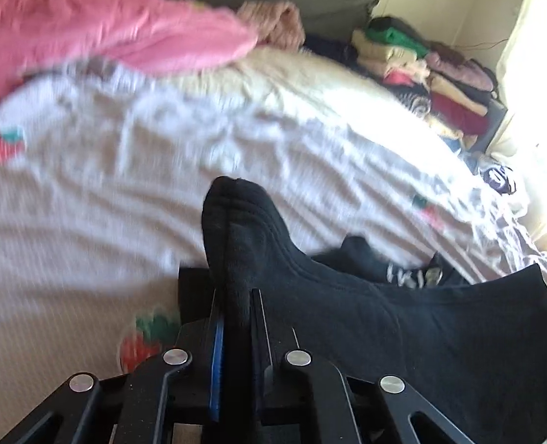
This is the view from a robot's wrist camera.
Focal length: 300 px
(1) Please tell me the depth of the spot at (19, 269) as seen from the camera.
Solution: 15.4 cm
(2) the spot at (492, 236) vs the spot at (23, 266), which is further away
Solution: The spot at (492, 236)
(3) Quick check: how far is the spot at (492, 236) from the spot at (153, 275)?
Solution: 54.6 cm
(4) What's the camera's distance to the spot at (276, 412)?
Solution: 6.2 cm
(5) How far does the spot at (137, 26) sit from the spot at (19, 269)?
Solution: 58.5 cm
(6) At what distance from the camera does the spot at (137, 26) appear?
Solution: 50.1 cm
